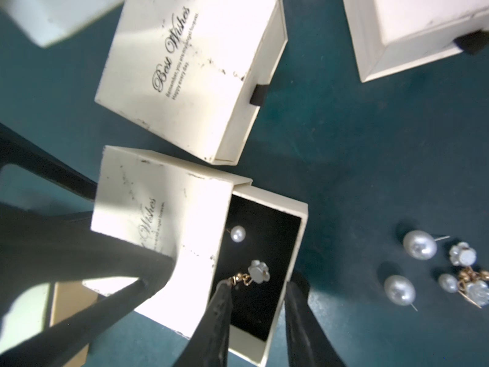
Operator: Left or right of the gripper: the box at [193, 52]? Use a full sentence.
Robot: Compared with the jaws, the box at [193, 52] is off to the left.
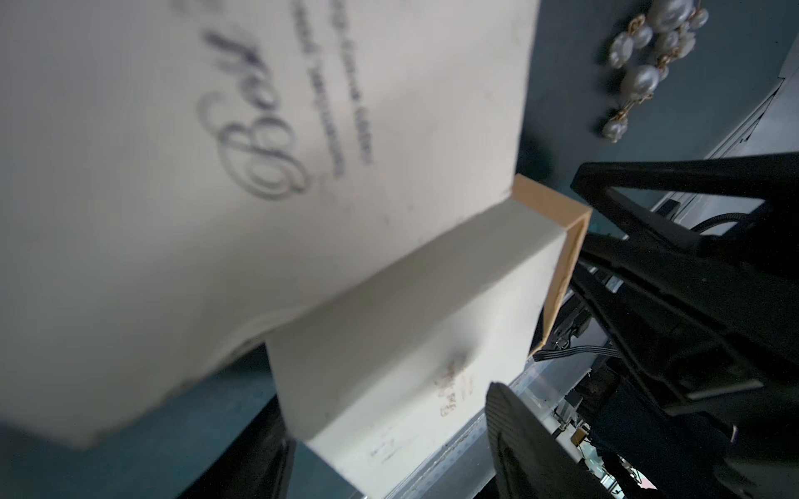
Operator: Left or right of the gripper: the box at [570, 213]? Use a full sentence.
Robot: Compared with the jaws, the box at [570, 213] is off to the right.
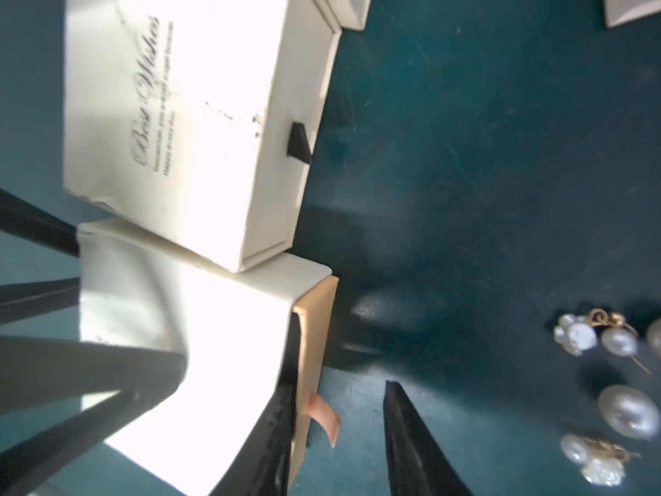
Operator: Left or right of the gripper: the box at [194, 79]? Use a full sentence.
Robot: Compared with the jaws, the box at [194, 79] is off to the left.
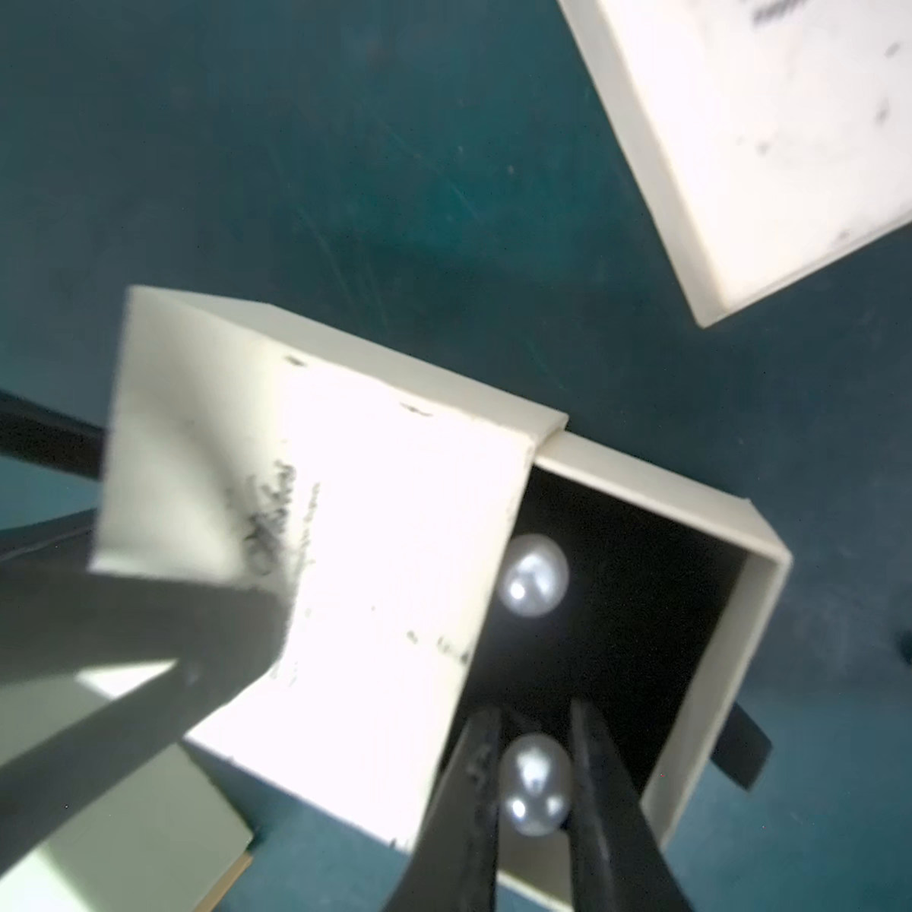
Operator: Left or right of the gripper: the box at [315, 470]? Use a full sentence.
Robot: Compared with the jaws, the box at [315, 470] is off to the left.
